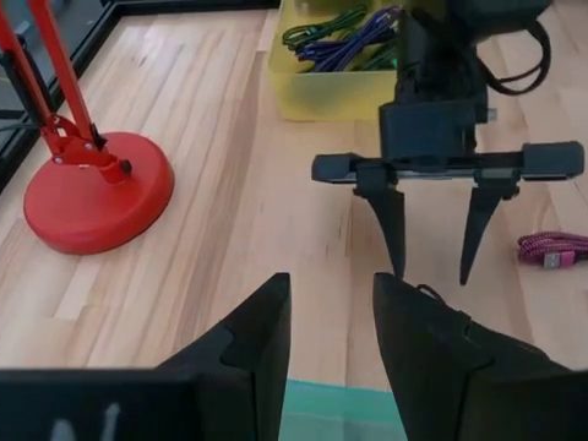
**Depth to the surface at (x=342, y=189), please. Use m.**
0.398 metres

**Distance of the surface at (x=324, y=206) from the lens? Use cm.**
38.7 centimetres

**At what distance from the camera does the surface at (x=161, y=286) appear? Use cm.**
35.2 centimetres

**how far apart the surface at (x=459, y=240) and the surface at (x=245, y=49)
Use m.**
0.404 metres

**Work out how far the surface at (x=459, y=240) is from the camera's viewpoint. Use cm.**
35.0 centimetres

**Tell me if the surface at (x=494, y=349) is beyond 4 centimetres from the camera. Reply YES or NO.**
YES

